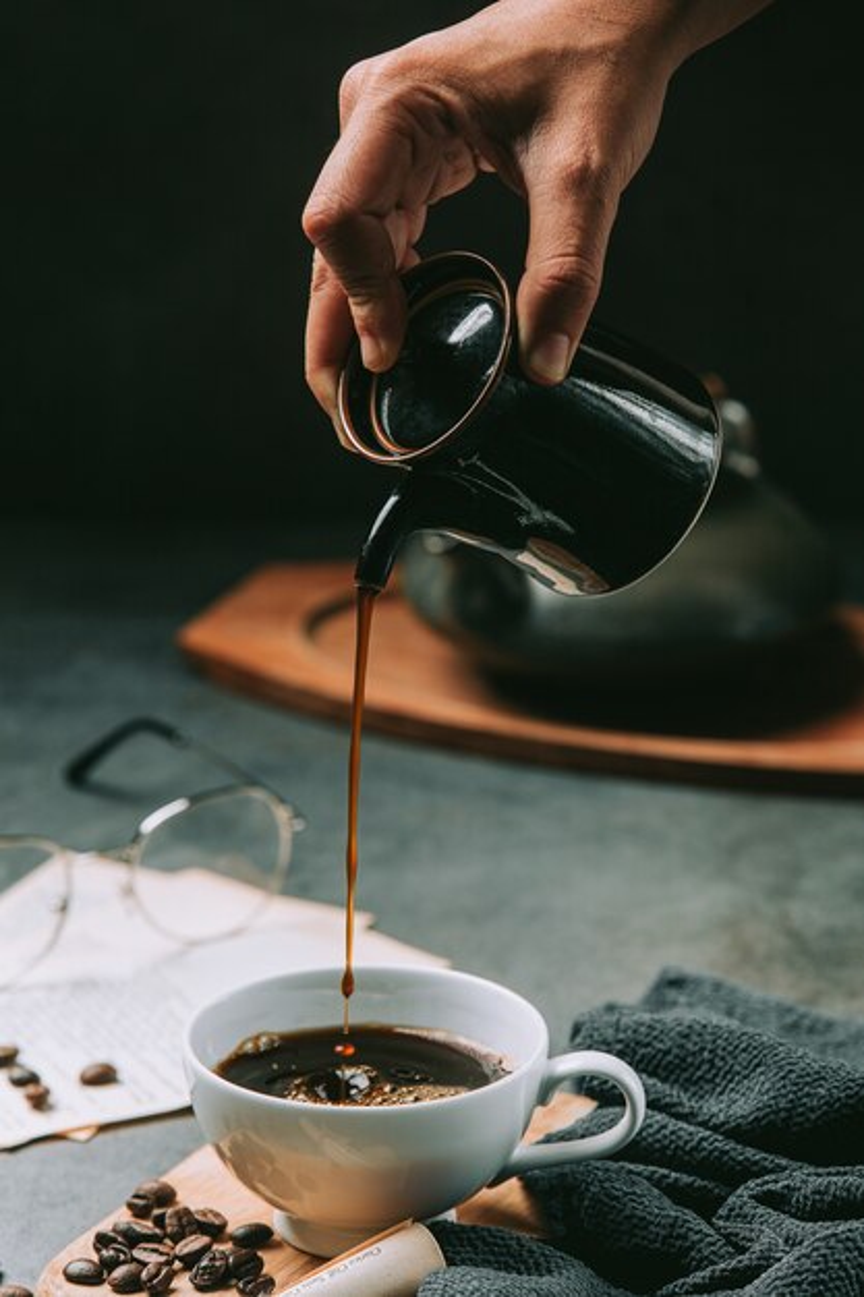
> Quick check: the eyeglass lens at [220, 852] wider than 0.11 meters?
nope
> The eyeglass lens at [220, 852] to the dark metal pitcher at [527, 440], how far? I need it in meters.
0.308
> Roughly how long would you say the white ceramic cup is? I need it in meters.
0.102
